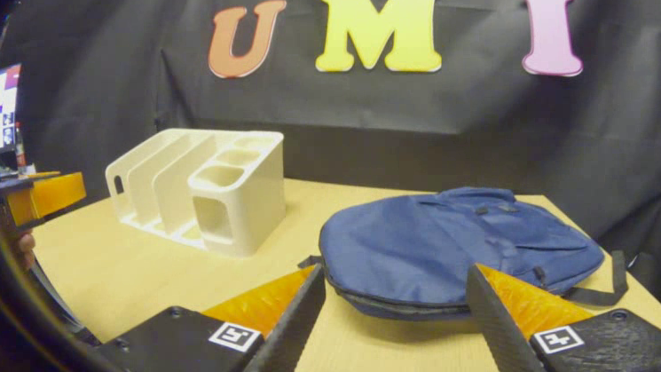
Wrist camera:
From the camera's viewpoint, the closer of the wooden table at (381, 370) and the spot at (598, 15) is the wooden table at (381, 370).
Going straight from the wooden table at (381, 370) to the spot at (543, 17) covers 0.896 m.
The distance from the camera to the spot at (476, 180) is 0.728 m.
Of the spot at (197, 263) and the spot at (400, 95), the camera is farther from the spot at (400, 95).
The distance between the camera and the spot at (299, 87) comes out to 0.835 m.
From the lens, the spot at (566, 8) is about 0.438 m away.
